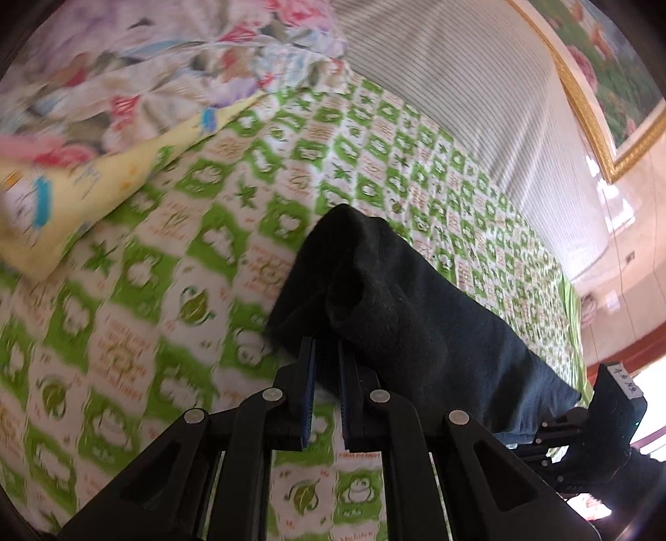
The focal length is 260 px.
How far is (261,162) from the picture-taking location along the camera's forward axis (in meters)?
0.207

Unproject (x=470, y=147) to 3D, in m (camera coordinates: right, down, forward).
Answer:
(0.297, -0.274, 0.422)

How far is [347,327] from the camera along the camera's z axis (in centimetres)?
10.9

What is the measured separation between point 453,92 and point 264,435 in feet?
1.744

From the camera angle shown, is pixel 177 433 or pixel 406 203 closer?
pixel 177 433

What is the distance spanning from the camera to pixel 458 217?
372mm

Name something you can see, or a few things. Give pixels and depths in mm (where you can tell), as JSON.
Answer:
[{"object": "yellow pillow", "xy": [83, 175]}, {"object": "striped headboard", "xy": [479, 104], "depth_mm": 336}]

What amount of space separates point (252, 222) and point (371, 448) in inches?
6.52

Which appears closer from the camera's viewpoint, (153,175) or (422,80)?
(153,175)

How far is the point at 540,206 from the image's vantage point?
50.1 cm

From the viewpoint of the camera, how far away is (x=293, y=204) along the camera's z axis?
0.209 meters

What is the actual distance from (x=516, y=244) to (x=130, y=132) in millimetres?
668

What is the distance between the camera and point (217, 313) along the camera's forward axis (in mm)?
143

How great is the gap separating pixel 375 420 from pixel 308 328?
0.242 feet

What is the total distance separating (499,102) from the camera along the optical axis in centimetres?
31.6

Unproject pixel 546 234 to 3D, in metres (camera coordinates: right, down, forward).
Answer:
(0.672, -0.136, 0.567)

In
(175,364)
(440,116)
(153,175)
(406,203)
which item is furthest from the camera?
(440,116)

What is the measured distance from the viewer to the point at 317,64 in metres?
0.247
